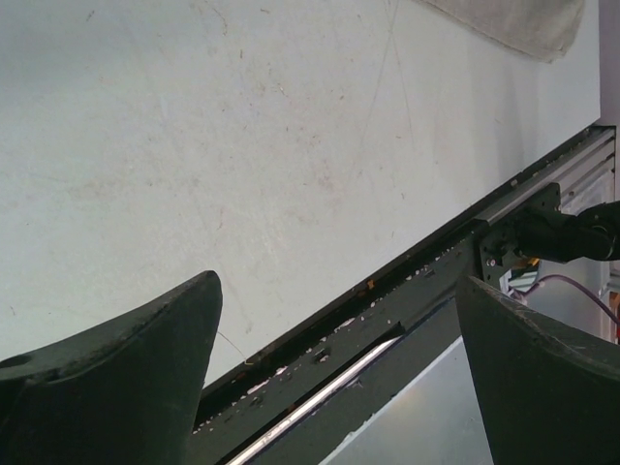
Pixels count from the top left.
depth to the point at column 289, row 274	35.4 cm.
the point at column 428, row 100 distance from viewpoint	41.3 cm.
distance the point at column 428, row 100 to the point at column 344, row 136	11.5 cm.
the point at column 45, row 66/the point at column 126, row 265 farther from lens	The point at column 126, row 265.
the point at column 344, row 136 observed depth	36.2 cm.
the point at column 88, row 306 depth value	27.4 cm.
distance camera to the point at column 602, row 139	64.8 cm.
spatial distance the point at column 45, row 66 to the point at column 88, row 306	14.3 cm.
